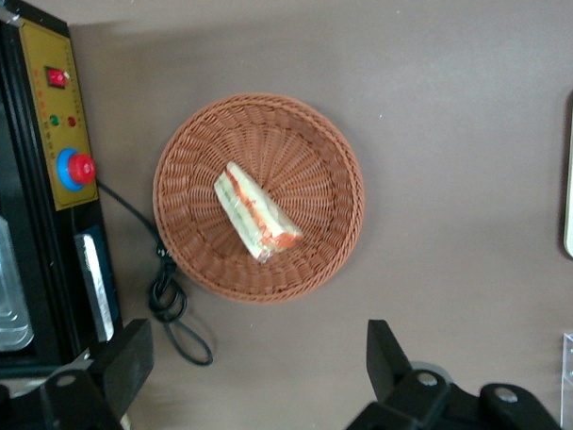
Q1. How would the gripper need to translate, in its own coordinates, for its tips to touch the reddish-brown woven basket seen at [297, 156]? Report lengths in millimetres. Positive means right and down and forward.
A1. (25, -66, 385)

